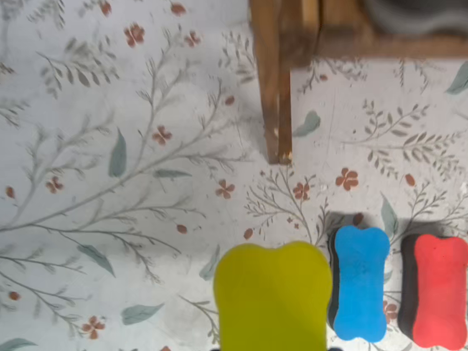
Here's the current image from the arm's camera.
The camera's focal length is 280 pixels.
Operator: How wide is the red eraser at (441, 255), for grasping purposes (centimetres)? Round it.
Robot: 3
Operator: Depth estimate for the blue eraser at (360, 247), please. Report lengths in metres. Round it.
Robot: 0.19
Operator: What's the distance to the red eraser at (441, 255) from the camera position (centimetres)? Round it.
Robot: 19
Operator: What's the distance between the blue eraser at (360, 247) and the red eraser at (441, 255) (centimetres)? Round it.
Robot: 5
